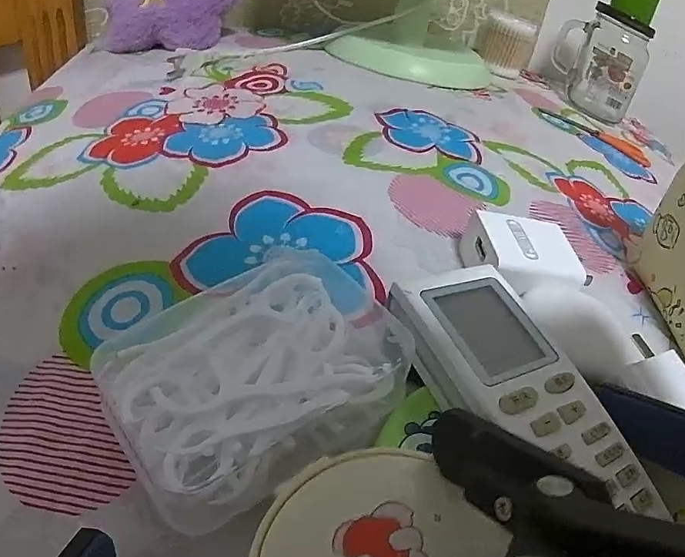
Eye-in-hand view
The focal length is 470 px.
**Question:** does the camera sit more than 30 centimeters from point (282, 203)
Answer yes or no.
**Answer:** No

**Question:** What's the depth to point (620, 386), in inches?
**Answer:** Approx. 5.9 inches

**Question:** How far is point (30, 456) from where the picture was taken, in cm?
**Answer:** Approx. 11.5 centimeters

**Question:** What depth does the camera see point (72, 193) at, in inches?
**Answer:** Approx. 8.5 inches

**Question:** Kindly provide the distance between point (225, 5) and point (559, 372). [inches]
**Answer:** Approx. 17.5 inches

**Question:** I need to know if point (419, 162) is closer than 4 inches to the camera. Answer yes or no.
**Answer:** No

